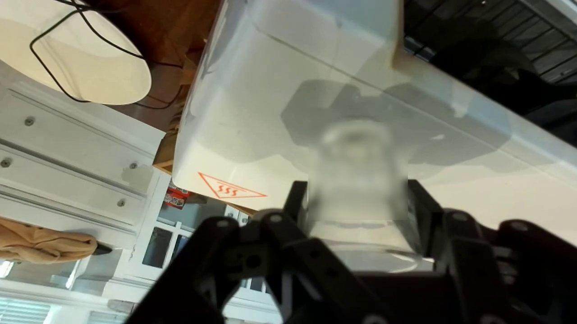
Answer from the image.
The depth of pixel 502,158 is 17.5 centimeters.
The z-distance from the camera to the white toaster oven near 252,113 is 16.7 centimeters.
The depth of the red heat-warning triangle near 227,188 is 27.1 centimeters.
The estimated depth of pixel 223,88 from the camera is 15.4 centimeters.
